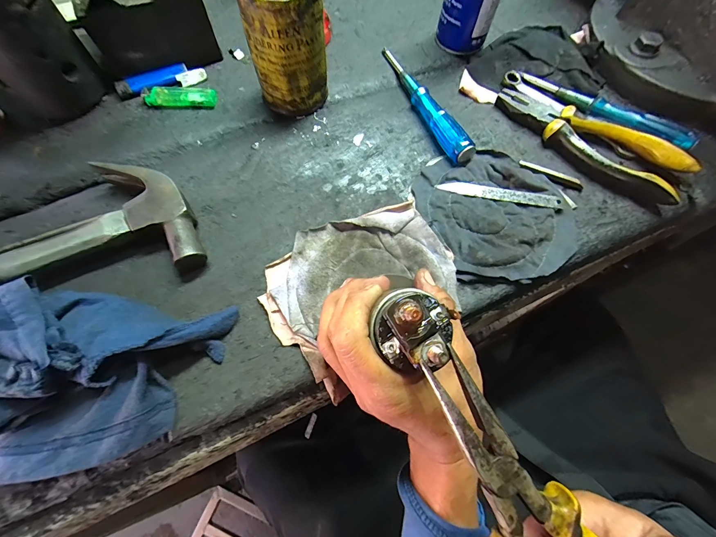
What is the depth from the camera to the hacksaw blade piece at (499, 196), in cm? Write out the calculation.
Edge pixels: (438, 184), (563, 203)
Real span across the view ≈ 12.7 cm
Span in the image = √((563 - 438)² + (203 - 184)²) = 126 px
Focal length ≈ 310 px
Depth = focal length × real span / span in the image = 310 × 12.7 / 126 = 31.2 cm
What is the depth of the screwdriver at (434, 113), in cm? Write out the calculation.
Edge pixels: (383, 48), (469, 161)
Real span across the view ≈ 16.1 cm
Span in the image = √((469 - 383)² + (161 - 48)²) = 142 px
Depth = focal length × real span / span in the image = 310 × 16.1 / 142 = 35.1 cm
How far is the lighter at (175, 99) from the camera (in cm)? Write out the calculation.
Edge pixels: (142, 97), (218, 98)
Real span across the view ≈ 8.5 cm
Span in the image = √((218 - 142)² + (98 - 97)²) = 76 px
Depth = focal length × real span / span in the image = 310 × 8.5 / 76 = 34.7 cm
